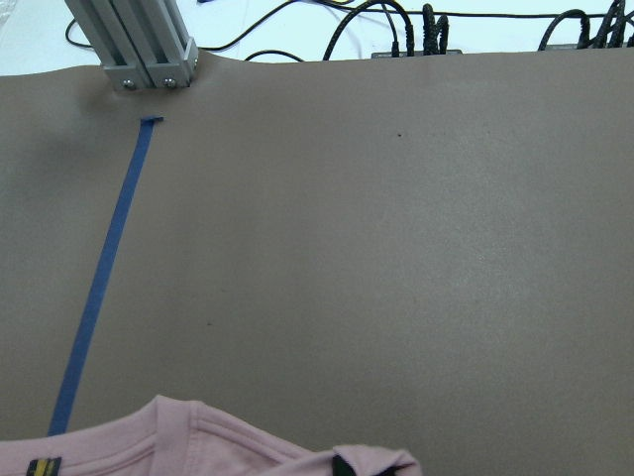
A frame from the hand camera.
> Give the depth of the point at (528, 336) relative to the camera.
24.1 cm
> Taking 50 cm as the threshold, is the point at (527, 458) beyond it from the camera?
nope
> Please give distance of the point at (528, 336) from the point at (7, 39).
69.7 cm
> How much farther into the scene does the point at (37, 45) lie than the point at (114, 145)?
24.5 cm
